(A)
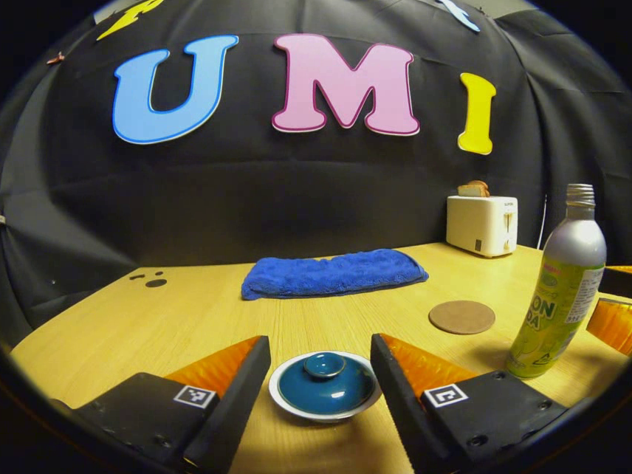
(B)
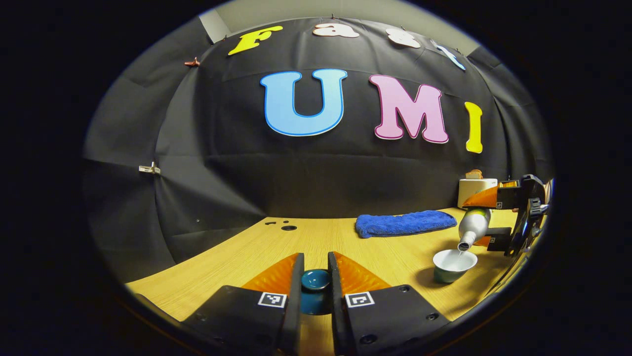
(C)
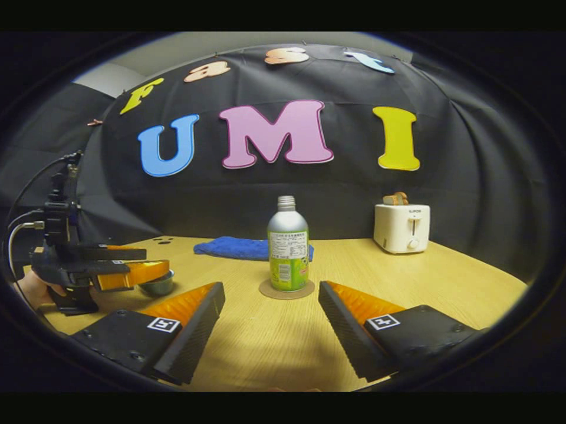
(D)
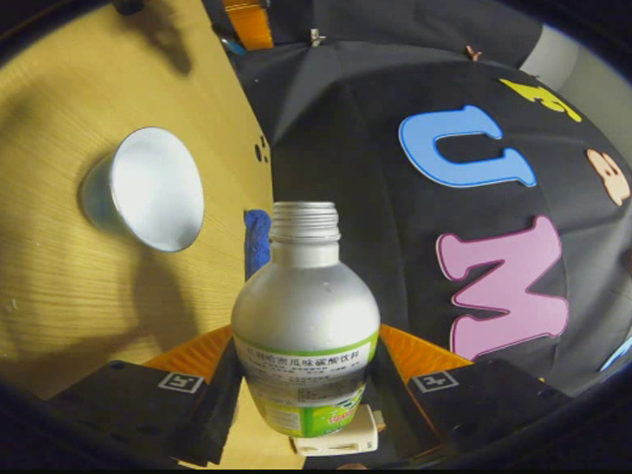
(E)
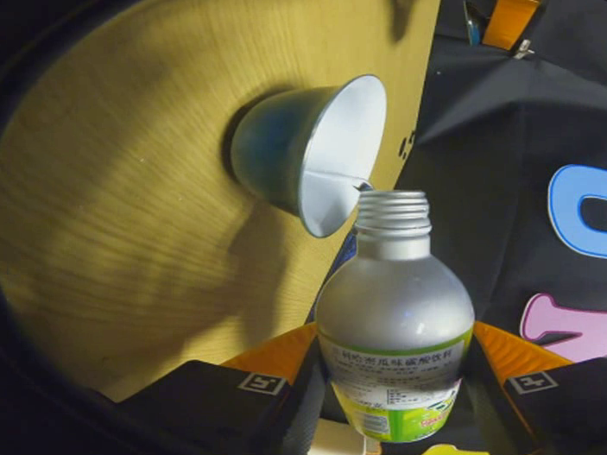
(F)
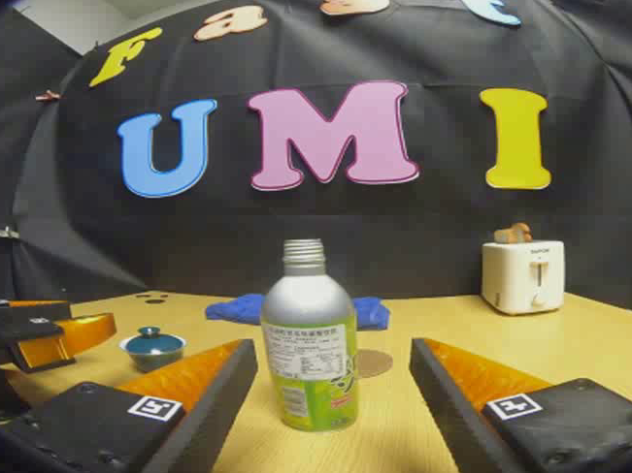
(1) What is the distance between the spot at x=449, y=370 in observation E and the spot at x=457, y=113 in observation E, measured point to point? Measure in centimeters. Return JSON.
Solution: {"value_cm": 59.3}
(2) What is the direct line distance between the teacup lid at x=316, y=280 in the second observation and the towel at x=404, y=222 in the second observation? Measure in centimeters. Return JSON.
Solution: {"value_cm": 46.3}
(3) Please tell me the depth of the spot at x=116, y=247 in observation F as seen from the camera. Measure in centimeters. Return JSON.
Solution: {"value_cm": 75.2}
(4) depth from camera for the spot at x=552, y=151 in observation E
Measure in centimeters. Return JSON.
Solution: {"value_cm": 35.8}
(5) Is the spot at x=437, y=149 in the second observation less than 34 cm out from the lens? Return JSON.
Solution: {"value": false}
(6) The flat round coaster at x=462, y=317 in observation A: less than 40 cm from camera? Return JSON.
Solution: {"value": true}
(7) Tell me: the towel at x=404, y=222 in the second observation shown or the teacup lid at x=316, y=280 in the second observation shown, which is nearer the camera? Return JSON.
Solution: {"value": "teacup lid"}
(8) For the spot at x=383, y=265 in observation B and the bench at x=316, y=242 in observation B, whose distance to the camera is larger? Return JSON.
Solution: {"value": "bench at x=316, y=242 in observation B"}
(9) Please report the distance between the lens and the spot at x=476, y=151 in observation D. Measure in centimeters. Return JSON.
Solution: {"value_cm": 46.3}
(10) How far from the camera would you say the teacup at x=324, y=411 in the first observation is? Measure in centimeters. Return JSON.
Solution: {"value_cm": 10.3}
